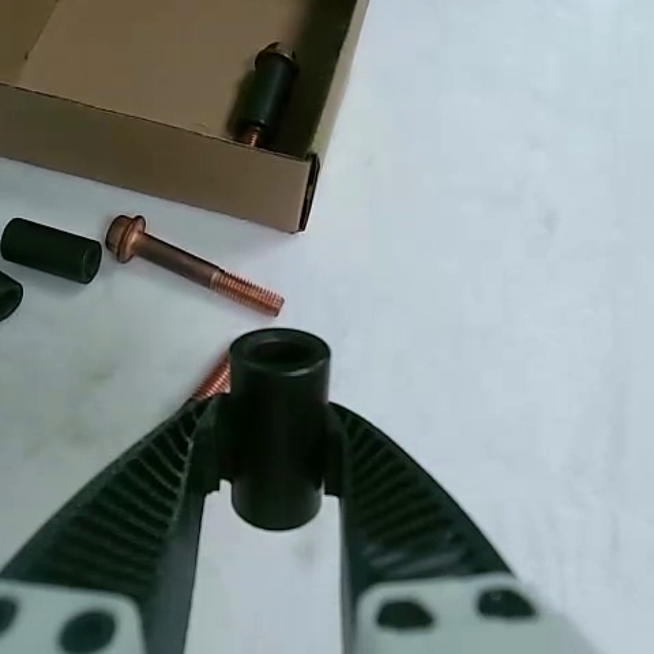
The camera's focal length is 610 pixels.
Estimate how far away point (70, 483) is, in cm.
22.2
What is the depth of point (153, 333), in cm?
24.5
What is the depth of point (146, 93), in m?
0.284
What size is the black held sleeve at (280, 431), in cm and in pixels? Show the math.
Real size ≈ 4.4 cm
Opposite edges: (280, 329), (280, 530)
Apparent size = 530 - 329 = 201 px
